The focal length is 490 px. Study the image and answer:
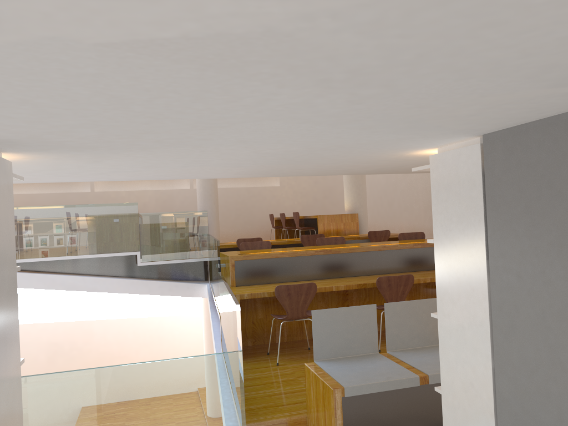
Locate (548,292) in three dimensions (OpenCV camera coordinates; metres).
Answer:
(0.82, 0.25, 1.53)

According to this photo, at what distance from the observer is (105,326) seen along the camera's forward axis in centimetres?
1107

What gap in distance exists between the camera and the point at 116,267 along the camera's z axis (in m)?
7.80

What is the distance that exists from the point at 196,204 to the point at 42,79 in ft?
35.7

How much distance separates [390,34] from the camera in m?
0.74

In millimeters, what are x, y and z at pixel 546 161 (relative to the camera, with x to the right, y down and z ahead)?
(809, -158, 1514)

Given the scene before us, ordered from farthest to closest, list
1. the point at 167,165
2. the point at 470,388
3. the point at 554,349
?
the point at 167,165
the point at 470,388
the point at 554,349

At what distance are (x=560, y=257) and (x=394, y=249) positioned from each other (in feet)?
13.2

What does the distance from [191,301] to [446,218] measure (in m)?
10.3

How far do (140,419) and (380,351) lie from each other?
8.02ft

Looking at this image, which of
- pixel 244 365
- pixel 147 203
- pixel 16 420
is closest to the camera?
pixel 16 420

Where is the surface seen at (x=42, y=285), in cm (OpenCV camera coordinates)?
(-353, 106, 720)

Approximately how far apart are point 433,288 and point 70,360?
28.4 ft

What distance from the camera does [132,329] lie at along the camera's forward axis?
36.8 ft

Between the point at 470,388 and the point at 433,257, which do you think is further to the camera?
the point at 433,257

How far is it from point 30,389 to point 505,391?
93.1 inches

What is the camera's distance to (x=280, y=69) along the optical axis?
2.91 feet

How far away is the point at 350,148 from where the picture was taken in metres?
2.00

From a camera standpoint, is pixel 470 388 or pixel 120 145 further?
pixel 470 388

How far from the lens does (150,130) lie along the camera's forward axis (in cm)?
141

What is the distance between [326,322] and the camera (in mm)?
3218

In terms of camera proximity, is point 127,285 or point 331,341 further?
point 127,285

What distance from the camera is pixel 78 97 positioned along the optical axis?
1.02m
